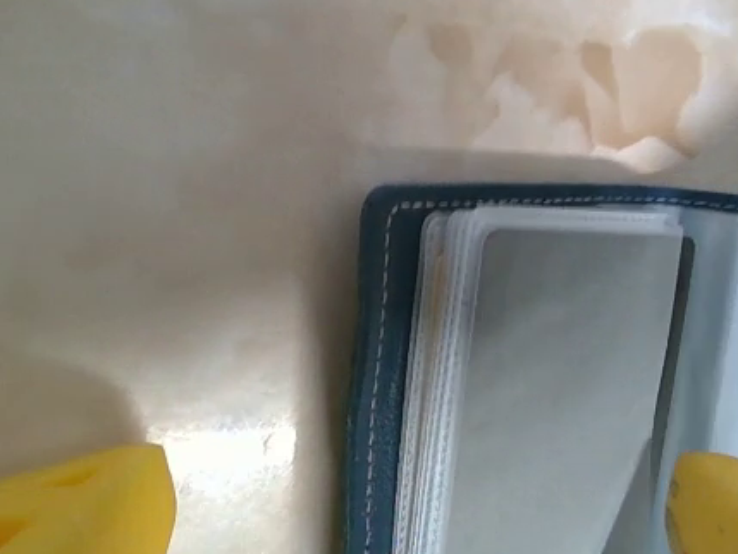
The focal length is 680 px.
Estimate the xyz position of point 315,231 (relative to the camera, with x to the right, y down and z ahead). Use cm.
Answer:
(-0.8, -0.7, 10.8)

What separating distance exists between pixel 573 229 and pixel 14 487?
3.60 inches

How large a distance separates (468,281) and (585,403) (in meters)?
0.044

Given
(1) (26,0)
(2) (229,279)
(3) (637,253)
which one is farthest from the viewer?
(3) (637,253)

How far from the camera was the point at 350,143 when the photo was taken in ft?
0.351

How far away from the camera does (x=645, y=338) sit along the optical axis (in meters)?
0.137

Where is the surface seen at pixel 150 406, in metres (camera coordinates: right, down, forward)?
(-0.032, 0.019, 0.102)

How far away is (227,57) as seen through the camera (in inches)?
3.72

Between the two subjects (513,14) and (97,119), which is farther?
(513,14)

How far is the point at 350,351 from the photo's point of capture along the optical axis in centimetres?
11.7

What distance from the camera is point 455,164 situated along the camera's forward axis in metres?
0.118

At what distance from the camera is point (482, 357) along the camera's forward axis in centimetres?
11.5

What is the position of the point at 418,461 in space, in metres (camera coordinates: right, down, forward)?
(0.008, 0.030, 0.113)

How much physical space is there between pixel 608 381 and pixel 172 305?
8.5 centimetres

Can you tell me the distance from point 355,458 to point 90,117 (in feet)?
0.215

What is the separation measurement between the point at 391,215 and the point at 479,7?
41 millimetres

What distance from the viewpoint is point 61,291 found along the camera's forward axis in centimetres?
9.2

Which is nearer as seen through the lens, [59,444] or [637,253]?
[59,444]

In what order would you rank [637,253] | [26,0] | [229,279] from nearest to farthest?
[26,0], [229,279], [637,253]

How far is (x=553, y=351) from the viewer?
0.123 meters

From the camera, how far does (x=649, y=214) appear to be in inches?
5.29

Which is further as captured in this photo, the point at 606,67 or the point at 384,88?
the point at 606,67
